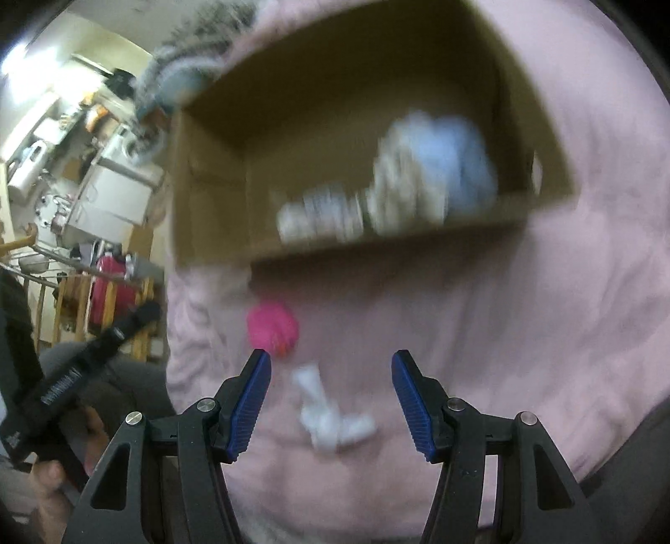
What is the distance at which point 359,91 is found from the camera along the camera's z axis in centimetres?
20.3

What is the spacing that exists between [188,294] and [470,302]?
350mm

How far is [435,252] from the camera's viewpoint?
0.595 ft

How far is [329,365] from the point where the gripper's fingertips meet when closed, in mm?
75

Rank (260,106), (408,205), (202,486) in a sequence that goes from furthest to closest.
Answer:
(260,106)
(408,205)
(202,486)

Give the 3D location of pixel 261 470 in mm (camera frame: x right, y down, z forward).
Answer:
(-65, 164, 185)

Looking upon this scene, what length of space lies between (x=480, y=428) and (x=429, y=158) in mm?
144

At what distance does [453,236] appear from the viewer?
177mm

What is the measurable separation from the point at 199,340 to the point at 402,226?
11.07 inches

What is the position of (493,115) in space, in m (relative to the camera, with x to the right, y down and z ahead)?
(0.135, -0.148, 0.148)

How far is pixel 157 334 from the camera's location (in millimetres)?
1340

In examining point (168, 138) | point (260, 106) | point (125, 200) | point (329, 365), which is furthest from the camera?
point (125, 200)

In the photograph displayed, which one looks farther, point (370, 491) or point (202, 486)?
point (370, 491)

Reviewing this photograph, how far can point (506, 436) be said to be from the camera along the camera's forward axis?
6.1cm

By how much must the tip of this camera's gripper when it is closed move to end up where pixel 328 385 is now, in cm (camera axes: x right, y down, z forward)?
(-0.5, 4.0, 6.7)

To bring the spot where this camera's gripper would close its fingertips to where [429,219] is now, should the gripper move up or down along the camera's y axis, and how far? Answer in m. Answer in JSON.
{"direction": "up", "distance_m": 0.071}

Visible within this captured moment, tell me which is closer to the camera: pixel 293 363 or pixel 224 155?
pixel 293 363

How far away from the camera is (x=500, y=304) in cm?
14.4

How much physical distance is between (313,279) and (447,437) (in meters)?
0.177

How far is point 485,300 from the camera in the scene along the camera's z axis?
15.1cm

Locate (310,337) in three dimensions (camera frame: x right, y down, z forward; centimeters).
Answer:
(-1.9, 4.1, 21.5)

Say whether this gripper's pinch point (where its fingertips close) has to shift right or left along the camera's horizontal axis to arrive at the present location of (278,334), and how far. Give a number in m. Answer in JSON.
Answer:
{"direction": "left", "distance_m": 0.045}

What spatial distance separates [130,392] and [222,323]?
19.1cm

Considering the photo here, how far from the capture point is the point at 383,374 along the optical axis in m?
0.177

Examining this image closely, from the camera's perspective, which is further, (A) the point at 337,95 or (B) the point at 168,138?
(B) the point at 168,138

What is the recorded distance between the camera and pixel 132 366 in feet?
0.957

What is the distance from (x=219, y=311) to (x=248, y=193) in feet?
0.462
